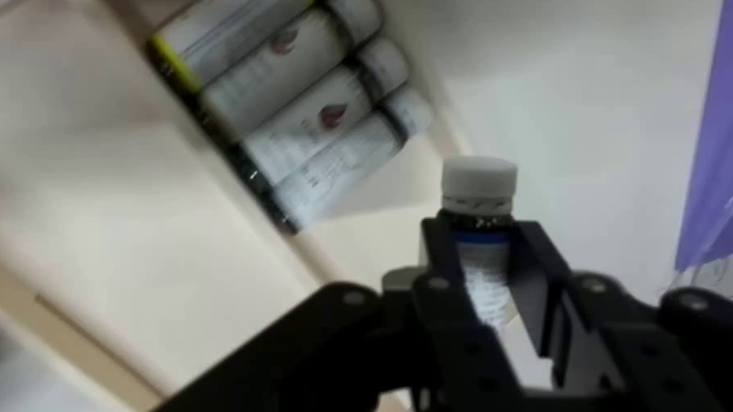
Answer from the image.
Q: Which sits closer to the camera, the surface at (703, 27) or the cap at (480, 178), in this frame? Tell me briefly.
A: The cap at (480, 178), I think.
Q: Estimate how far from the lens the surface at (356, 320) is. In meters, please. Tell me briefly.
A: About 0.113 m.
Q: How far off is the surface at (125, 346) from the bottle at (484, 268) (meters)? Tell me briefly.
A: Estimated: 0.165 m.
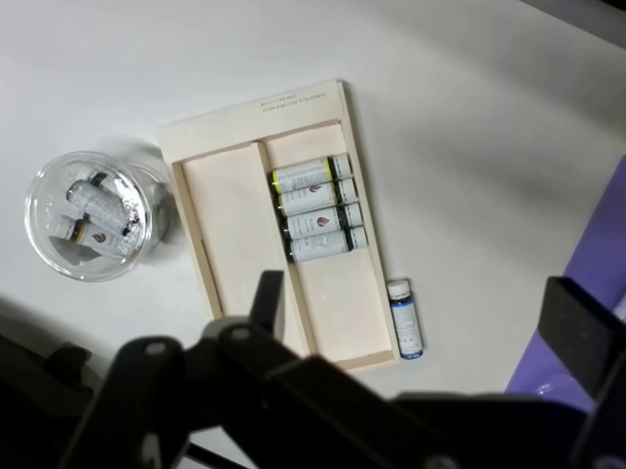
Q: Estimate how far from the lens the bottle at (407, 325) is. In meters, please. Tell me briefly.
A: About 0.500 m.
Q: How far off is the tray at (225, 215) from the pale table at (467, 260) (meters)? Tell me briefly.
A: Estimated: 0.255 m.
